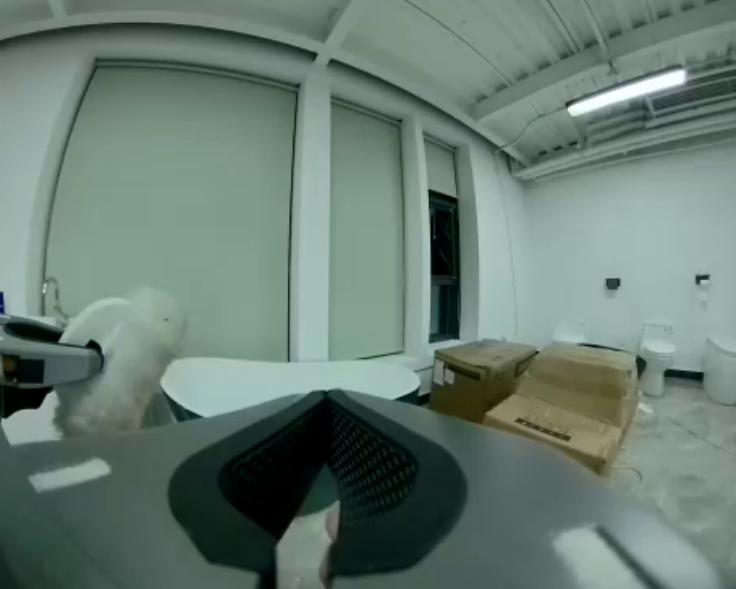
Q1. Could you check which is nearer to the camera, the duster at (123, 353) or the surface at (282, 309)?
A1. duster at (123, 353)

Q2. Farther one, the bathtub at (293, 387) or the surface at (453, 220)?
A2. surface at (453, 220)

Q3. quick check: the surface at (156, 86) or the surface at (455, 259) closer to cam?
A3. surface at (156, 86)

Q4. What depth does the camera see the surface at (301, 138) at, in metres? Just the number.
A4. 1.39

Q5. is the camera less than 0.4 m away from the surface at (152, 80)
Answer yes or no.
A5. no

